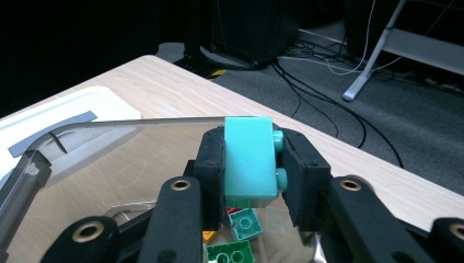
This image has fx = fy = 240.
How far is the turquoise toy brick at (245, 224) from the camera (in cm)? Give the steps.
Physical size ≈ 3.2 cm
Edges: (231, 229), (258, 220)
Apparent size = √((258 - 231)² + (229 - 220)²) = 28 px
Depth = focal length · physical size / apparent size = 240 · 3.2 / 28 = 27.4 cm
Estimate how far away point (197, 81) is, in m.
0.53
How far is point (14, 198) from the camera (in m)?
0.19
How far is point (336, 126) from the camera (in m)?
1.43
